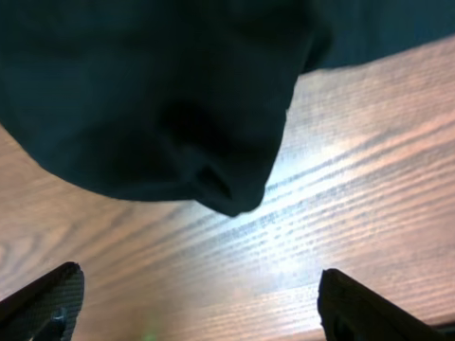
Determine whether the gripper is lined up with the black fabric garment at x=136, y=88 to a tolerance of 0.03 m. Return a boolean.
false
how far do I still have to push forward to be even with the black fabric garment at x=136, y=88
11.0 cm
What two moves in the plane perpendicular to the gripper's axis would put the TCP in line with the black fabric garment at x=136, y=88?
left: 3.8 cm; up: 3.7 cm
